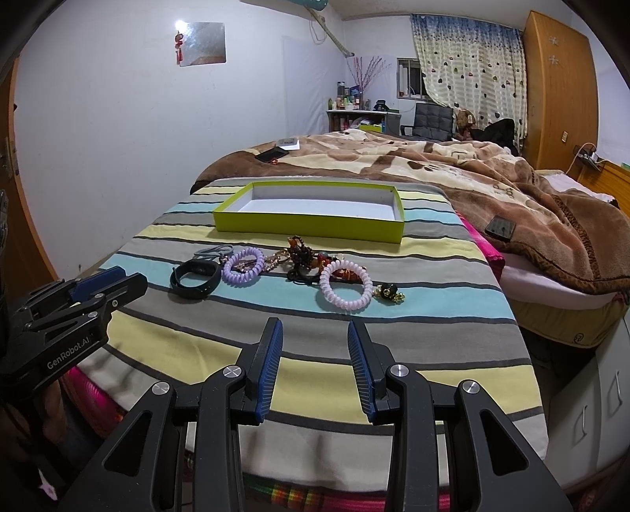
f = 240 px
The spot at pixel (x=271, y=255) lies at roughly 11.8 inches from the camera.
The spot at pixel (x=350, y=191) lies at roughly 16.8 inches from the camera.
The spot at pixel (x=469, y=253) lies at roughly 11.0 inches from the camera.
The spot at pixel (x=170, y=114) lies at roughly 46.1 inches from the camera.
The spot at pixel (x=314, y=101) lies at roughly 85.2 inches from the camera.
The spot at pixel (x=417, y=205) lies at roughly 16.1 inches from the camera.
